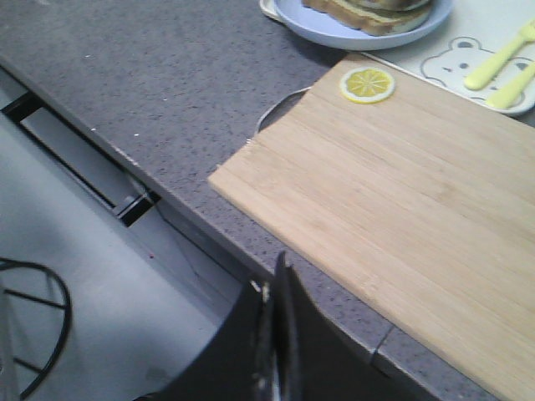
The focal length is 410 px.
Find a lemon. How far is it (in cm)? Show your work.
Location: (364, 85)
Edge pixels: (339, 85), (394, 85)
Size in the image = 394 - 339 = 55 px
Real size: about 5.8 cm
Distance from the camera = focal length * real size / size in the image = 410 * 5.8 / 55 = 43.2 cm
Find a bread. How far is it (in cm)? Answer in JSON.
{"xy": [378, 22], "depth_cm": 48.2}
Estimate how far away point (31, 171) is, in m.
1.556
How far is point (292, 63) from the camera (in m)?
0.513
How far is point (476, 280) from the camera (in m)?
0.316
